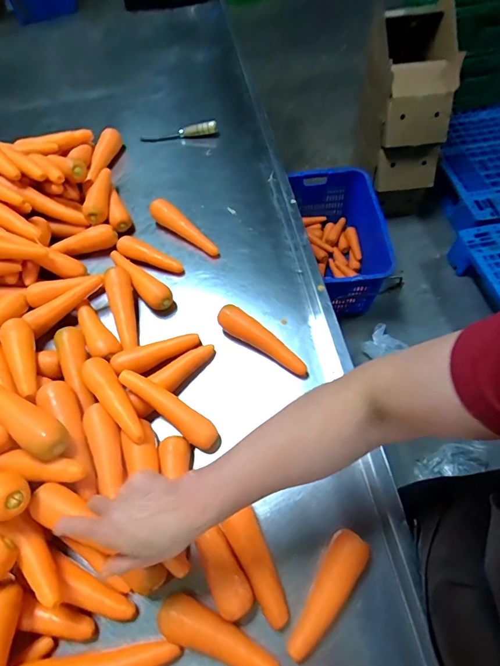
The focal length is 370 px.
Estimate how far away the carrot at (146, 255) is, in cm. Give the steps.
Opposite edges: (117, 241), (184, 272)
Actual size ≈ 14.4 cm
Size in the image = sqrt((184 - 117)^2 + (272 - 241)^2) = 74 px
Distance from the camera = focal length * actual size / size in the image = 370 * 14.4 / 74 = 72.0 cm
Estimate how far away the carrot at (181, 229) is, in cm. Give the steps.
Opposite edges: (150, 203), (219, 252)
Actual size ≈ 17.2 cm
Size in the image = sqrt((219 - 150)^2 + (252 - 203)^2) = 85 px
Distance from the camera = focal length * actual size / size in the image = 370 * 17.2 / 85 = 74.9 cm
